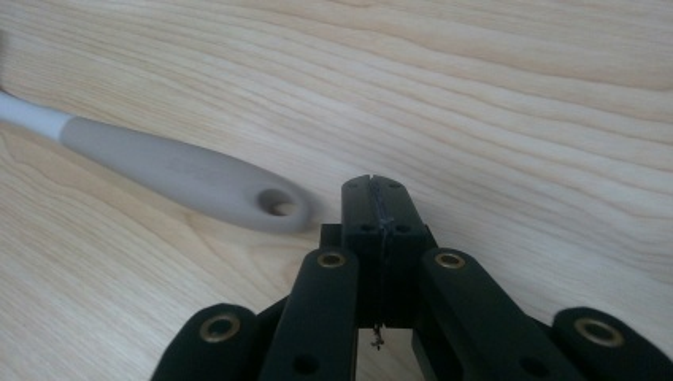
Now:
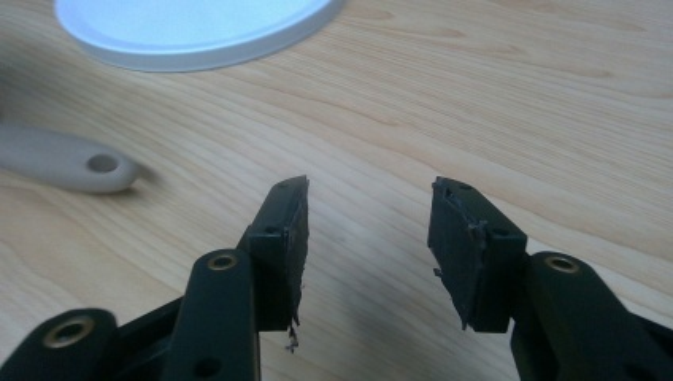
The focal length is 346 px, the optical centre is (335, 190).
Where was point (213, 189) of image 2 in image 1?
[199, 92]
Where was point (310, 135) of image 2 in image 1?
[285, 30]
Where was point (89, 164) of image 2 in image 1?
moved
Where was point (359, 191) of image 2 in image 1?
[336, 72]
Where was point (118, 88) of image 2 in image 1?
[97, 17]
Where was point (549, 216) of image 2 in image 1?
[525, 67]
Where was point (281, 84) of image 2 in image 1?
out of view
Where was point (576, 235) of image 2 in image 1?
[552, 81]
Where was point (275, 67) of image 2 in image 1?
out of view
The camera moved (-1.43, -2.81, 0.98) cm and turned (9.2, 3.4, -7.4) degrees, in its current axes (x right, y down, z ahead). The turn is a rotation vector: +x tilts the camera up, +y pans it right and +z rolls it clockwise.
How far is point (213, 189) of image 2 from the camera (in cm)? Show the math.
In image 1: (199, 92)
Lens distortion: small
Without the rotation = (199, 92) rotated by (-9.2, -3.4, 7.4) degrees = (190, 131)
Parallax in y = 131 - 189 = -58 px
Pixels from centre = 131 - 190 = -59 px
Depth = (focal length * move down - pixels from centre * move ahead) / parallax = (346 * (-2.81) - (-59) * 0.98) / (-58) = (-972.26 - (-57.82)) / (-58) = -914.44 / (-58) = 15.8 cm
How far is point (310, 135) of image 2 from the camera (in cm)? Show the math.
In image 1: (285, 30)
Lens distortion: small
Without the rotation = (285, 30) rotated by (-9.2, -3.4, 7.4) degrees = (284, 86)
Parallax in y = 86 - 135 = -49 px
Pixels from centre = 86 - 190 = -104 px
Depth = (focal length * move down - pixels from centre * move ahead) / parallax = (346 * (-2.81) - (-104) * 0.98) / (-49) = (-972.26 - (-101.92)) / (-49) = -870.34 / (-49) = 17.8 cm
